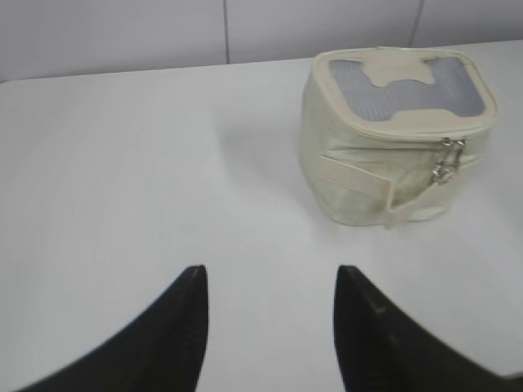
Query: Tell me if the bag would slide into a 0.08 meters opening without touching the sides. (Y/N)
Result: N
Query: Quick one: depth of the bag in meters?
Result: I'd estimate 0.351 meters.
